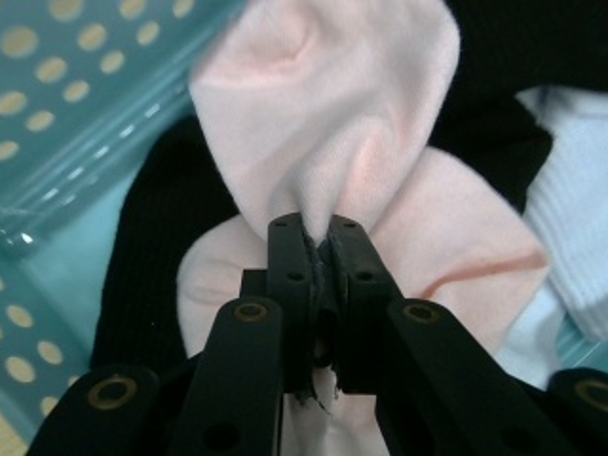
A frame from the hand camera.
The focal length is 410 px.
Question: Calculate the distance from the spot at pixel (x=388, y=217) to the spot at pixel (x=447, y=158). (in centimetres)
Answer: 2.9 cm

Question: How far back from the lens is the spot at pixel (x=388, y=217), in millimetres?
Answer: 109 mm

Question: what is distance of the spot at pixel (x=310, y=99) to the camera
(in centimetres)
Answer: 12.3 cm

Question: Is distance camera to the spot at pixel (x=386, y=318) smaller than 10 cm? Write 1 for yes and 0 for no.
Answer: 1

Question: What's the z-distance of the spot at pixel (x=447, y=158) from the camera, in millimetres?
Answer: 121 mm

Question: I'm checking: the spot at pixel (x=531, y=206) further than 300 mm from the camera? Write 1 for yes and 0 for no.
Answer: 0

